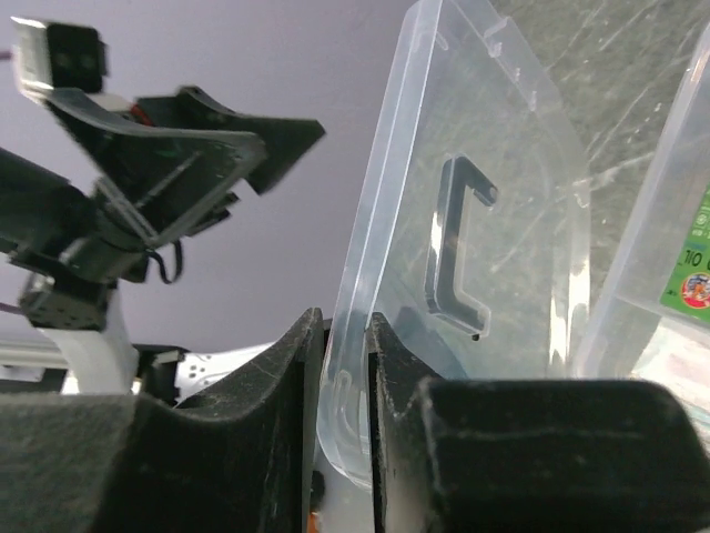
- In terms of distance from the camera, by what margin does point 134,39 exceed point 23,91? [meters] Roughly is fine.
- 0.32 m.
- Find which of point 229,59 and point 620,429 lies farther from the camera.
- Point 229,59.
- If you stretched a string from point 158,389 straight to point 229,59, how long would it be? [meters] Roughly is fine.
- 0.47 m.
